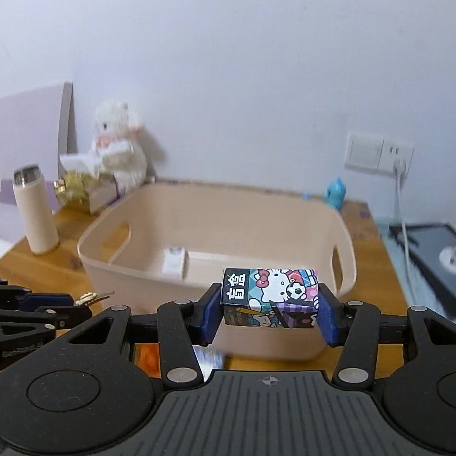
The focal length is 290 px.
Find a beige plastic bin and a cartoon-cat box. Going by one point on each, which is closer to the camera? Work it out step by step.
Beige plastic bin: at (240, 228), depth ≈ 44.0 cm
Cartoon-cat box: at (257, 297), depth ≈ 12.9 cm
Compare the depths: 12.9 < 44.0
Closer: cartoon-cat box
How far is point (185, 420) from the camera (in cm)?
4.3
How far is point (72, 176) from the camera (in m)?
0.560
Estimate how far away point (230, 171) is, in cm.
73.8
